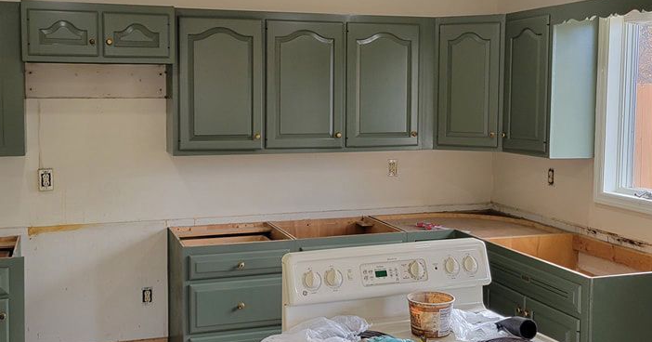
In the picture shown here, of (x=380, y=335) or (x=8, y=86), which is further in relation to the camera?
(x=8, y=86)

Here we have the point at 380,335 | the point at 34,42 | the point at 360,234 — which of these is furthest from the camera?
the point at 360,234

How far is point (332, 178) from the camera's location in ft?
15.4

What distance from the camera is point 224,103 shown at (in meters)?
4.07

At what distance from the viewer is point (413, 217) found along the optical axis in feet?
15.7

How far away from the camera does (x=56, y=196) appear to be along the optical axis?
415 cm

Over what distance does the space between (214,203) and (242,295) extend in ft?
2.35

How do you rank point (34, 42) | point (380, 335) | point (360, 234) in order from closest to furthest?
point (380, 335), point (34, 42), point (360, 234)

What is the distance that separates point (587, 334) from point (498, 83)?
1537 mm

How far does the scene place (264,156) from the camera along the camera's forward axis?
14.8 feet

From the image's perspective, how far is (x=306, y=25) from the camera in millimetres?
4173

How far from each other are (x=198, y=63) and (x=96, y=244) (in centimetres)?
119

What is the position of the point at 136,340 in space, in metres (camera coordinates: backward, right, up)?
(-4.38, -1.10, -0.98)

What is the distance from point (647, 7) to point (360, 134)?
1.70m

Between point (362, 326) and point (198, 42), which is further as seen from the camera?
point (198, 42)

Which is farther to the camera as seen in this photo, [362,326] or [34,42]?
[34,42]

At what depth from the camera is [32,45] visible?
372cm

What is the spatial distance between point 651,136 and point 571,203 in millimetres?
673

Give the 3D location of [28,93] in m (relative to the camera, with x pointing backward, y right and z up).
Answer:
(-4.02, -1.60, 0.42)

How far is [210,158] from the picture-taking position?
14.5 ft

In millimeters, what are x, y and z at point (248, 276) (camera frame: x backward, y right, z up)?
(-3966, -408, -554)

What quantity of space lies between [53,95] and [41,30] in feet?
1.54

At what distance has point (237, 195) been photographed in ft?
14.7
